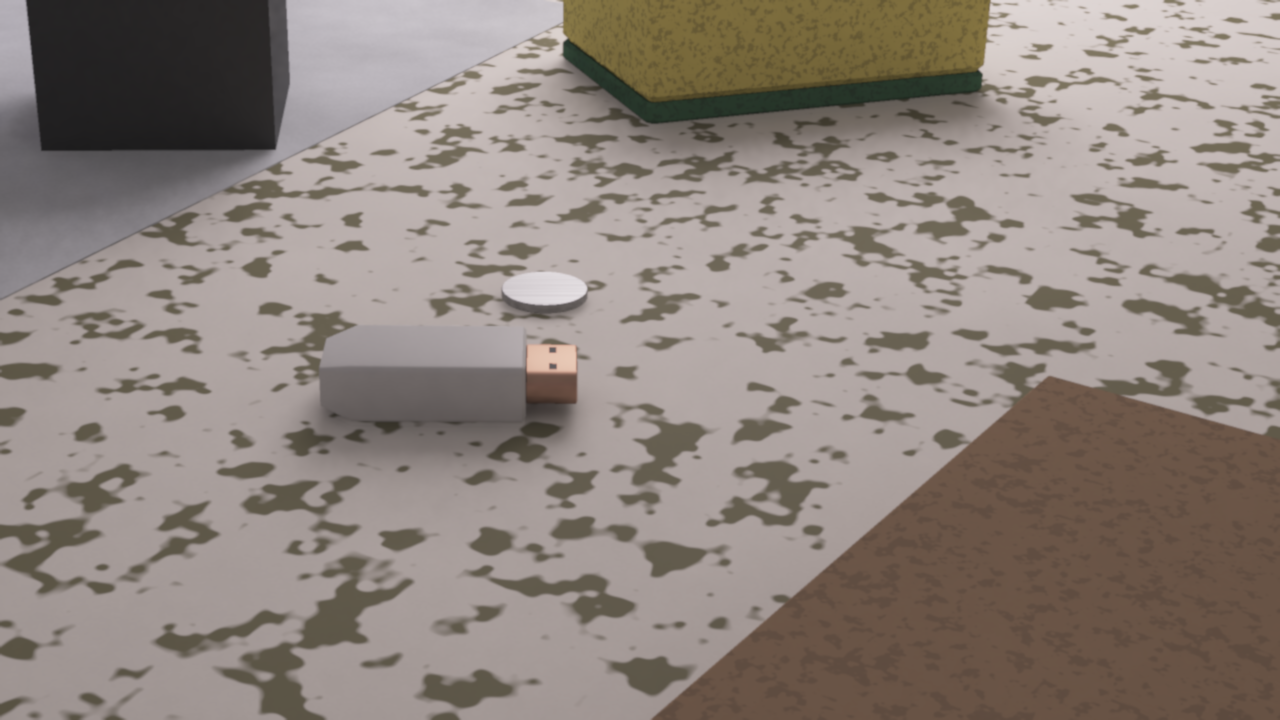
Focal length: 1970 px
- depth order the sponge at [773, 53] vs the plug at [443, 373] - farther: sponge
- depth of point [1087, 651] (mm): 266
- the coin at [544, 292] or point [773, 93] in front: coin at [544, 292]
- estimated 3D distance, the sponge at [773, 53] to the coin at [544, 292] (mm): 149
